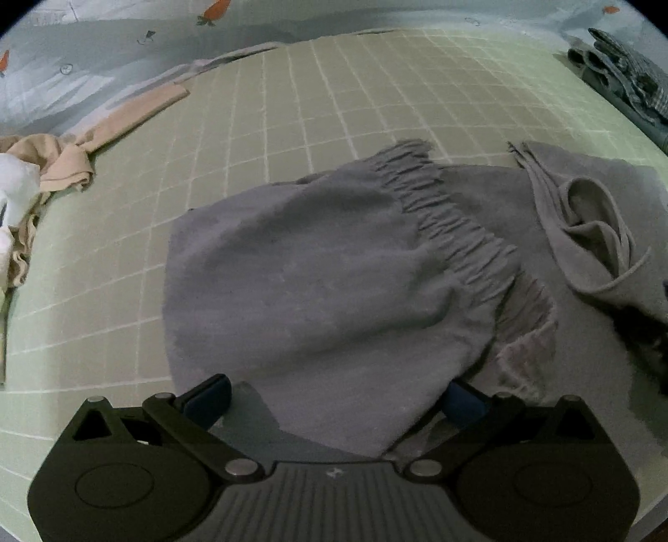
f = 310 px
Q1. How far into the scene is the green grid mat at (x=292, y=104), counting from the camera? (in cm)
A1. About 29.4 cm.

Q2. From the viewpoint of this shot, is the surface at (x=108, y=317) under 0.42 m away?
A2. yes

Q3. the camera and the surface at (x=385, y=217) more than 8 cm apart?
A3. yes

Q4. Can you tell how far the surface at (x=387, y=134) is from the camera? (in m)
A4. 0.255 m.

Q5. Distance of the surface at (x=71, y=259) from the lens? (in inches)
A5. It's 9.9 in away.

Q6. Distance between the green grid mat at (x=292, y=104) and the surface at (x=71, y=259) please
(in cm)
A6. About 30.5 cm apart.

